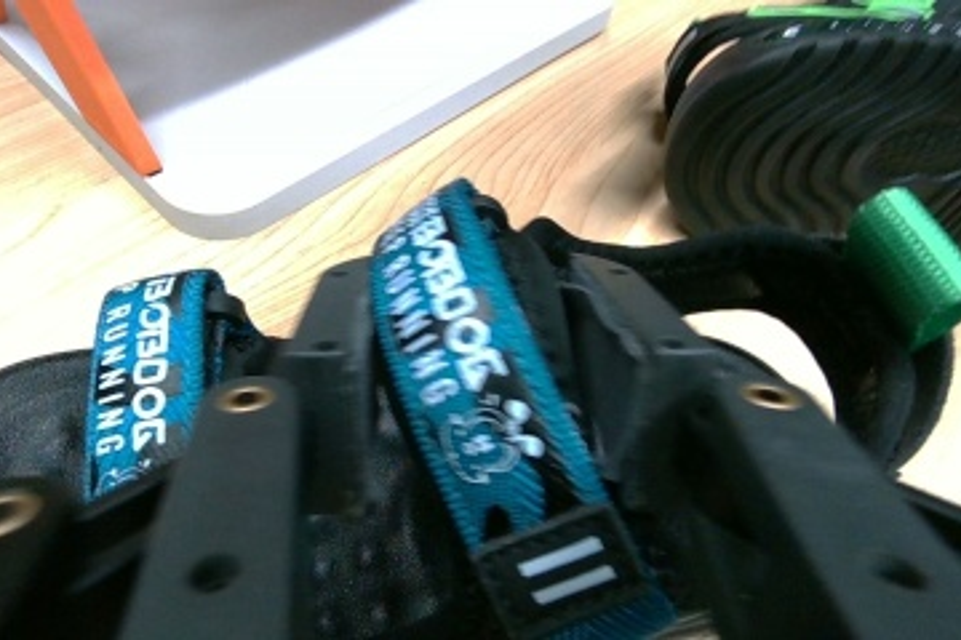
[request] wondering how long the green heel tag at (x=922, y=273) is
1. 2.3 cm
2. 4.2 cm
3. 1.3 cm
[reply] 1
